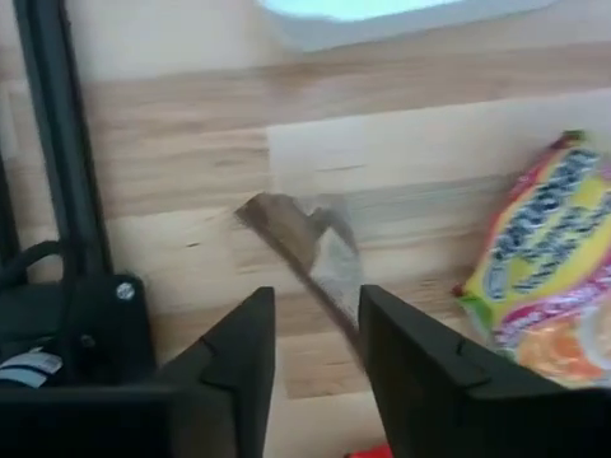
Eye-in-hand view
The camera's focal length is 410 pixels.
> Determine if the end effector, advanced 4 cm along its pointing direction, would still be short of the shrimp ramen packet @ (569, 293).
Yes.
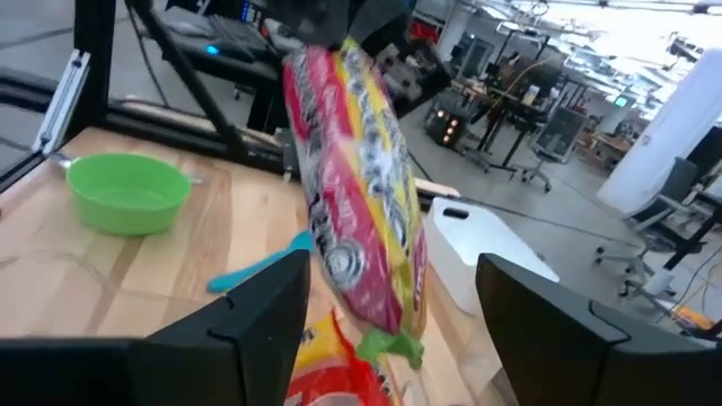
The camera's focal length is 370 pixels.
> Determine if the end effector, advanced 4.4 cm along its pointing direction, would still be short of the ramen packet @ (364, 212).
No.
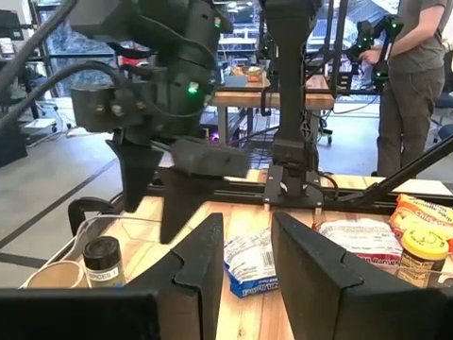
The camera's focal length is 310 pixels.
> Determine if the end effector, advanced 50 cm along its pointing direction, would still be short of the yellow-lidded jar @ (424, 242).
No.
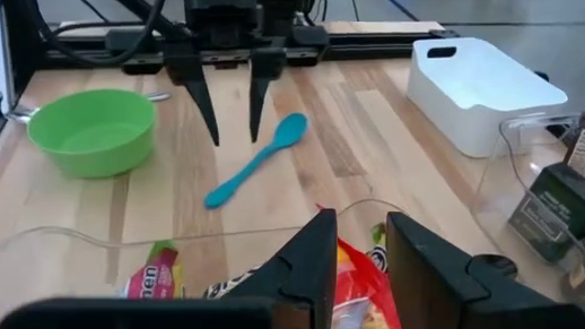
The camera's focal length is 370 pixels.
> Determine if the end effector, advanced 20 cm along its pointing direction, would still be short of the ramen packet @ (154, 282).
No.
